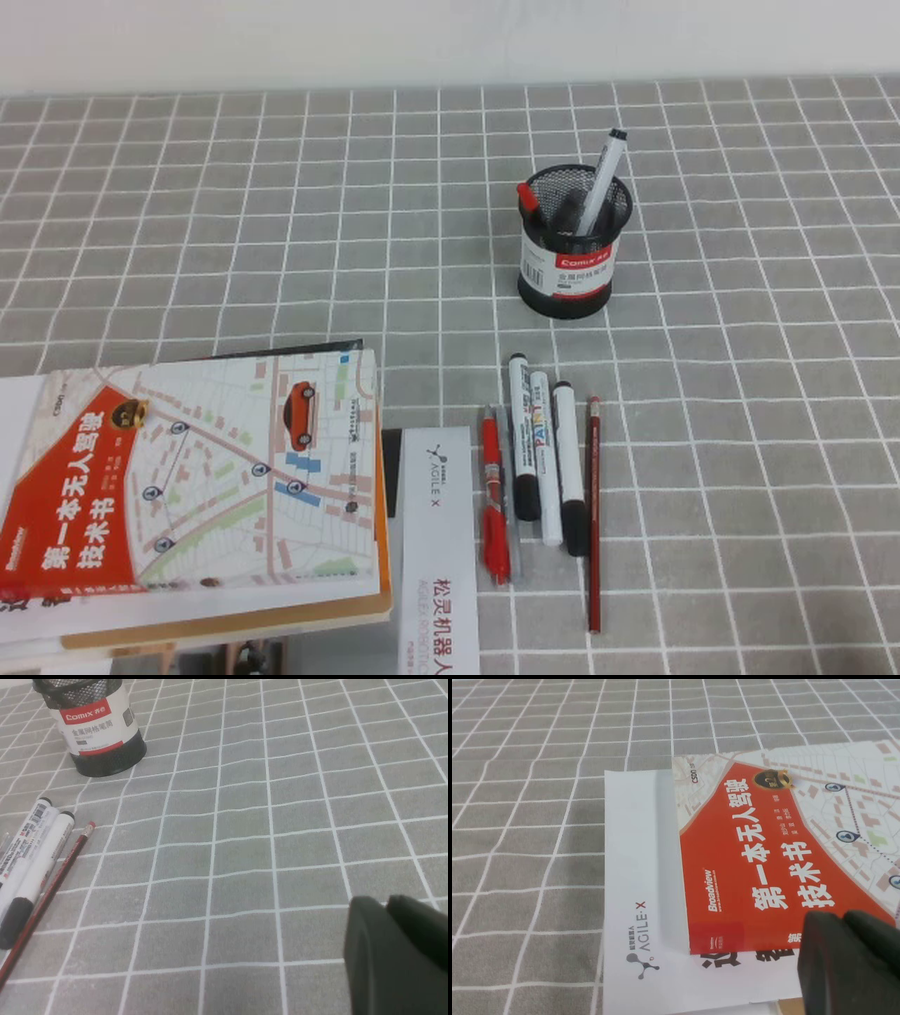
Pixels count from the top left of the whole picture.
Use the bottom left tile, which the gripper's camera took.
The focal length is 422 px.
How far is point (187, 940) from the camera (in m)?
0.28
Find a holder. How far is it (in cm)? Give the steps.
Location: (98, 729)
Endpoints: (60, 731), (130, 706)
Span in pixels = sqrt((130 - 60)^2 + (731 - 706)^2) = 74 px
Physical span ≈ 7.7 cm
Distance = focal length * physical span / span in pixels = 422 * 7.7 / 74 = 43.9 cm
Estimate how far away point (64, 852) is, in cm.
38.0
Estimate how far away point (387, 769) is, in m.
0.38
